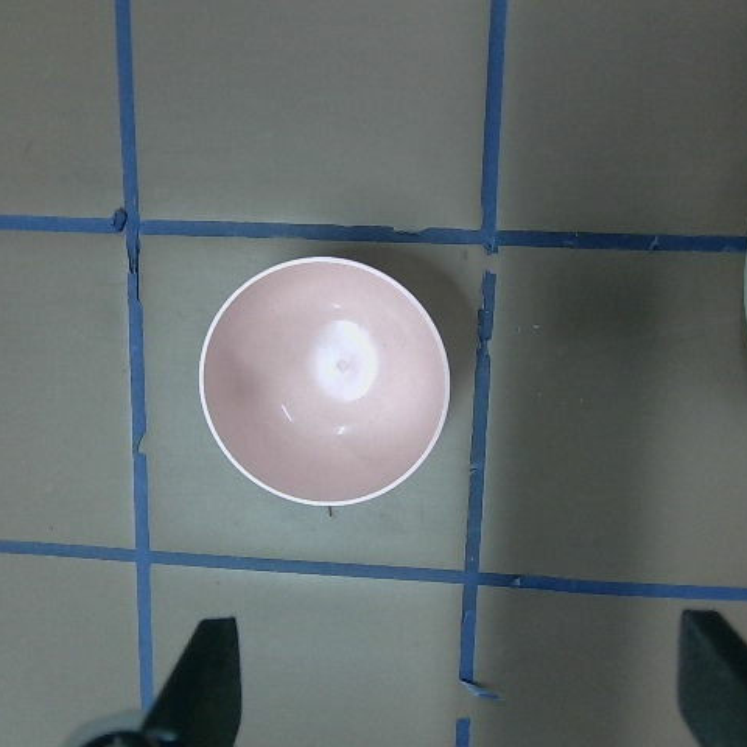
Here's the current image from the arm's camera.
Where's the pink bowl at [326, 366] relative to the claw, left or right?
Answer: Left
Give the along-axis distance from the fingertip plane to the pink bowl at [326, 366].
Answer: 32.7cm
